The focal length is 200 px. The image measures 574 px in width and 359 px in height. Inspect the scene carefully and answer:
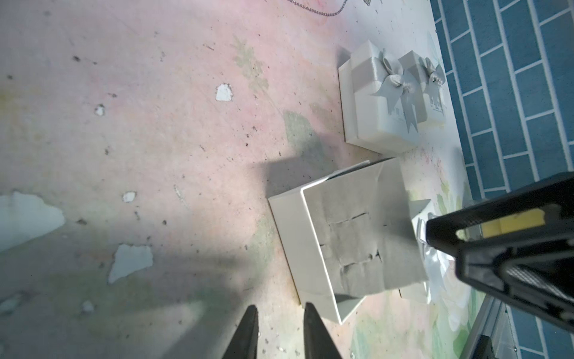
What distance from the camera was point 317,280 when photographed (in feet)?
0.360

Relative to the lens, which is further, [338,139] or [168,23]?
[338,139]

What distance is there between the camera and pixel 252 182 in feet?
0.386

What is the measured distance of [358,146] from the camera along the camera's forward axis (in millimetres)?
190

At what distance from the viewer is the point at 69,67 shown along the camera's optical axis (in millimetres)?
78

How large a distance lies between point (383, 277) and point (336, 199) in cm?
4.9

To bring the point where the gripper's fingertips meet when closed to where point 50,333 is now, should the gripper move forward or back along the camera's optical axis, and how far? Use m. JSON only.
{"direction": "back", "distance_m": 0.029}

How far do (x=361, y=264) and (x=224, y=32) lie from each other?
0.153 metres

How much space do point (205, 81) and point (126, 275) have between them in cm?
9.4

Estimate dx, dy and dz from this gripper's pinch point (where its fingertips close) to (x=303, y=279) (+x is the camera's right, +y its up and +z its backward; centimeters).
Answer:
(1.3, 0.3, -2.3)

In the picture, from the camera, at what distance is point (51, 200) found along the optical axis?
0.070 meters

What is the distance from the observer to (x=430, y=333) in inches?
9.05

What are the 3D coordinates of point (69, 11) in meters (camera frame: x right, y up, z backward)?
(-0.084, 0.068, -0.080)

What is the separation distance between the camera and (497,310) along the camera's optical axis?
422 millimetres

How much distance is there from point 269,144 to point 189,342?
0.104m

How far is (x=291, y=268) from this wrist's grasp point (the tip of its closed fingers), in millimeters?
29

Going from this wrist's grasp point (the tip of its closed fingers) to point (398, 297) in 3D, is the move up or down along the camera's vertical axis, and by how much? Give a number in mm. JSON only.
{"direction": "down", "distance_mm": 46}

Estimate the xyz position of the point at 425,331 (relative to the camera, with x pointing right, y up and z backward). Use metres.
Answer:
(0.160, -0.144, -0.222)

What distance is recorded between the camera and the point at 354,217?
11.5cm

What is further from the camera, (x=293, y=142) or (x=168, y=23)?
(x=293, y=142)

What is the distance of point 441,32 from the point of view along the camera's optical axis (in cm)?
48.6

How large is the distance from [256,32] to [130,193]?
0.123m

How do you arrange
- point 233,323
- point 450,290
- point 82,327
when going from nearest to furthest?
point 82,327 → point 233,323 → point 450,290

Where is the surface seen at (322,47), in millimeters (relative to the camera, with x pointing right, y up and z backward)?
(38, 121, -179)

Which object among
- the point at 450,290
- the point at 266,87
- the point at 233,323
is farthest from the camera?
the point at 450,290

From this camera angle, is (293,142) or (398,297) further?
(398,297)

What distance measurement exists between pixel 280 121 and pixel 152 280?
11.0 centimetres
